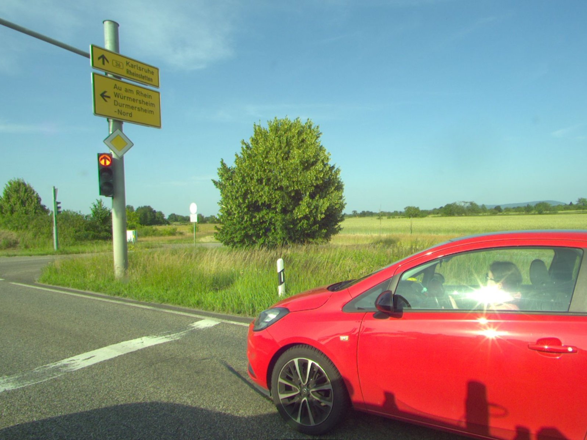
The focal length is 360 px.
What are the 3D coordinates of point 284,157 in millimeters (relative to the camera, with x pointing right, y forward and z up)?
(-429, 17942, 2967)

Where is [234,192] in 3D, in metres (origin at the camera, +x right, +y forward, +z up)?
(-2.82, 17.62, 1.28)

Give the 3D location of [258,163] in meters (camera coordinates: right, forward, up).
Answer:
(-1.72, 17.63, 2.66)

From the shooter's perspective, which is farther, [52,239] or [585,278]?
[52,239]

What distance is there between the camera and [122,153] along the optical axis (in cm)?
1048

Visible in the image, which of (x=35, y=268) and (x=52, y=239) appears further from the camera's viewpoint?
(x=52, y=239)

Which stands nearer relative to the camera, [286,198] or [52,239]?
[286,198]

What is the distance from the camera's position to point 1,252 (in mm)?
22277

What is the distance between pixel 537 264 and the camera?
7.47 ft

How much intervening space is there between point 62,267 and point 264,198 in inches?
341

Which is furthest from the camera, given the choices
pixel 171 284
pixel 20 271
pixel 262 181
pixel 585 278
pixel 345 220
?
pixel 345 220

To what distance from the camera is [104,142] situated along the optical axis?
32.5ft

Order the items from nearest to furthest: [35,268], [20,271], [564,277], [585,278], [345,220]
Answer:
[585,278] → [564,277] → [20,271] → [35,268] → [345,220]

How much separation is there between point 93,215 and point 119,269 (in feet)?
78.9

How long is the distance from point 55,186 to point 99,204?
7354 millimetres

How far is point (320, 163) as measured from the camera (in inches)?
729

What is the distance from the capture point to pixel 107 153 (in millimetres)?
10036

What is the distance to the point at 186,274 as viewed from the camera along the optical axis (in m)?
8.90

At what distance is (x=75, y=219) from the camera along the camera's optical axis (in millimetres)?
30005

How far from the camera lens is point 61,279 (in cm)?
1062

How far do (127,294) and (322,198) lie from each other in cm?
1160

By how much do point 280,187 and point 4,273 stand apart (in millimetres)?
11562

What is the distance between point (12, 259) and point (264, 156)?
13.3 meters
